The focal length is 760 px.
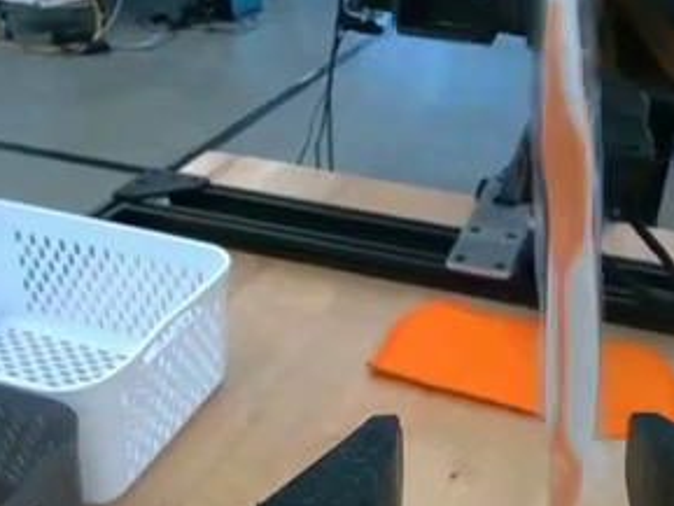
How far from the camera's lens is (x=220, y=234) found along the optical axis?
0.643m

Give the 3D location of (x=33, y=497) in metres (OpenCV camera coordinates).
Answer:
(-0.120, 0.098, 0.312)

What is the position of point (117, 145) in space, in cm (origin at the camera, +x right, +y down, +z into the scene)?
(-83.4, -40.8, 309.9)

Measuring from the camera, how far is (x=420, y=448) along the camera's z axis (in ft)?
1.407

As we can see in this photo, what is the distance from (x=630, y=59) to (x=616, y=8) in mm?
19

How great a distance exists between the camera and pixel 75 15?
442.8cm

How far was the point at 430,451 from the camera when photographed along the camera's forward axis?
42.7 cm

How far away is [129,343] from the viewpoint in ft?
1.677

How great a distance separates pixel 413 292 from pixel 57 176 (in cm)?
253.3

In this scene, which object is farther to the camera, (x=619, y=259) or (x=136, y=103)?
(x=136, y=103)

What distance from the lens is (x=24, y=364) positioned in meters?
0.500

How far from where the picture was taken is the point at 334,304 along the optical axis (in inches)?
22.22

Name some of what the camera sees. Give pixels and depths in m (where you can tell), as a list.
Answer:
- wrapped toothbrush [567, 232]
- white basket [15, 325]: 0.535 m
- orange block [528, 360]

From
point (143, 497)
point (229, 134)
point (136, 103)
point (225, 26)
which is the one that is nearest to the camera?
point (143, 497)

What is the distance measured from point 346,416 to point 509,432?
0.325ft

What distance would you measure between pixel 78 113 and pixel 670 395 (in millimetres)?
3289

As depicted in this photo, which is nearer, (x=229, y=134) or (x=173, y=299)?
(x=173, y=299)

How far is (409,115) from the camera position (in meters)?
3.380
